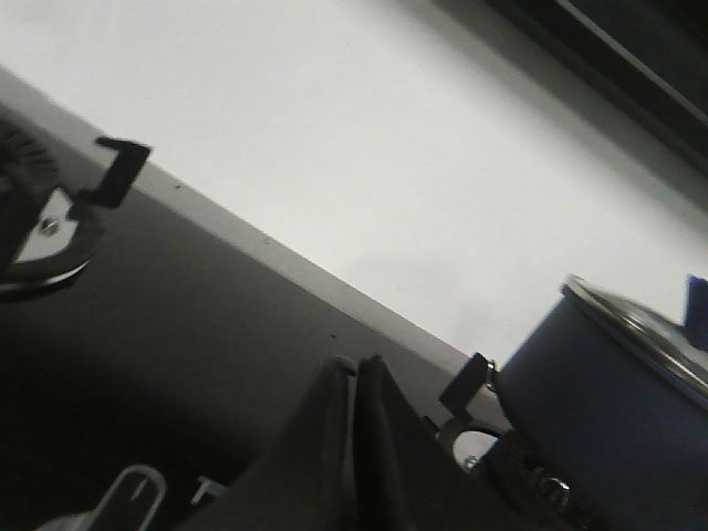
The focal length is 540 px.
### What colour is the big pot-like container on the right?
Dark blue

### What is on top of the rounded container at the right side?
A lid with a shiny rim

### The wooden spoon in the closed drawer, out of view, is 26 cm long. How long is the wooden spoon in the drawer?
The wooden spoon in the drawer is 26 cm long.

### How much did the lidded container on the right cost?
I can't tell its price from the photo.

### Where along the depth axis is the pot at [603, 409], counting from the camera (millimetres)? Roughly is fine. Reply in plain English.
Around 295 mm.

